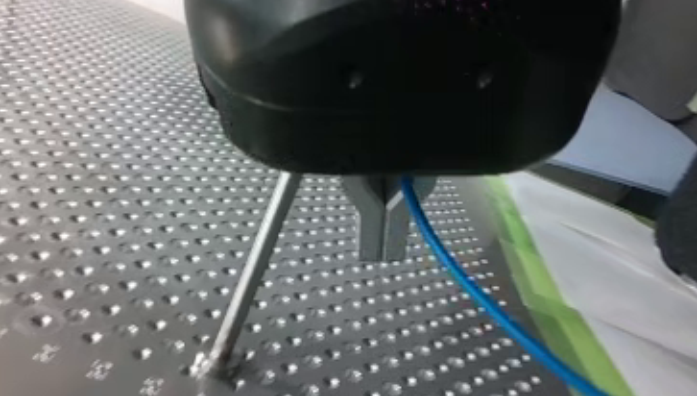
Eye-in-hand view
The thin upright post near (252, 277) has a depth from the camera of 22.2 cm.
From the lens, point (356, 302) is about 32.7 cm away.
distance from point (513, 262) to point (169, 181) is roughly 27.9 cm
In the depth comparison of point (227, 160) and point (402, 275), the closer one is point (402, 275).
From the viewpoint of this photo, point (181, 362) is 23.2 cm away.
